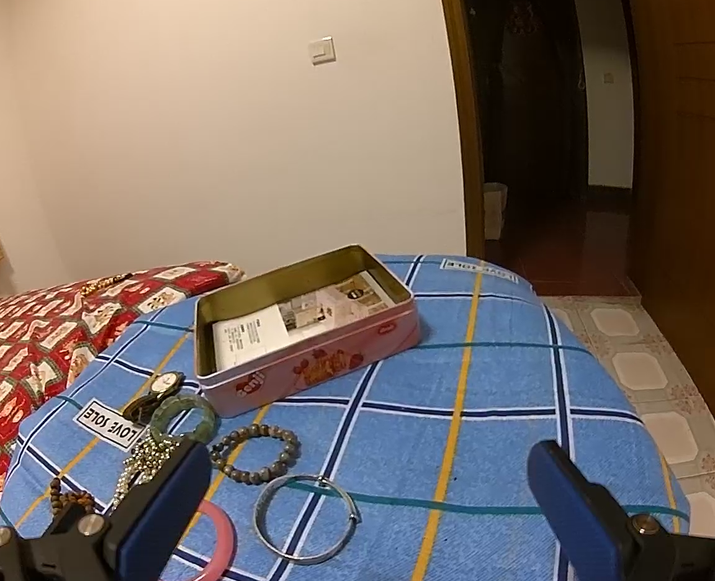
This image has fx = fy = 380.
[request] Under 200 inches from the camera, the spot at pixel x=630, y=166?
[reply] yes
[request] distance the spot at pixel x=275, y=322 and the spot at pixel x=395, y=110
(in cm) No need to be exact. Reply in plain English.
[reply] The distance separating the spot at pixel x=275, y=322 and the spot at pixel x=395, y=110 is roughly 111 centimetres.
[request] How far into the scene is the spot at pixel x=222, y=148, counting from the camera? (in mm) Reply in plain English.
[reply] Looking through the camera, the spot at pixel x=222, y=148 is about 1447 millimetres away.
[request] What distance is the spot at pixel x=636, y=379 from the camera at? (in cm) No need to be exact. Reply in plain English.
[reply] In camera coordinates, the spot at pixel x=636, y=379 has a depth of 98 centimetres.
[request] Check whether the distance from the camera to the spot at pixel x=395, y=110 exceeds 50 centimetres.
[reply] yes
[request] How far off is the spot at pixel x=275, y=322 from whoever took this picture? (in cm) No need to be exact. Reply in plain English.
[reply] The estimated depth of the spot at pixel x=275, y=322 from the camera is 42 centimetres.
